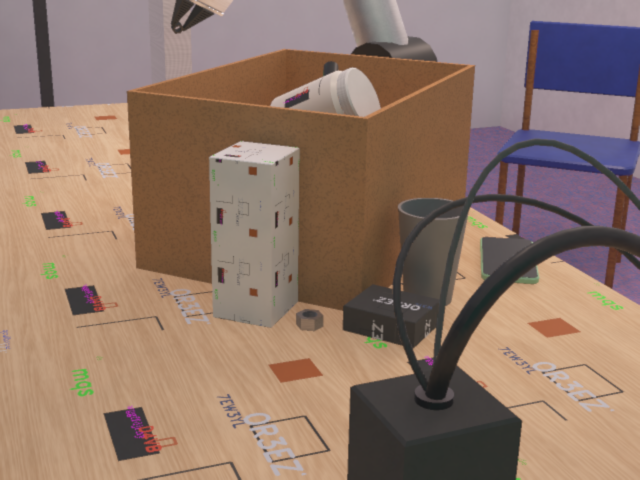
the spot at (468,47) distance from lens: 525.8cm
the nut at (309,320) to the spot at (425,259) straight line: 14.8cm
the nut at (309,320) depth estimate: 96.8cm
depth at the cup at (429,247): 100.0cm
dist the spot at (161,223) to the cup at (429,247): 32.4cm
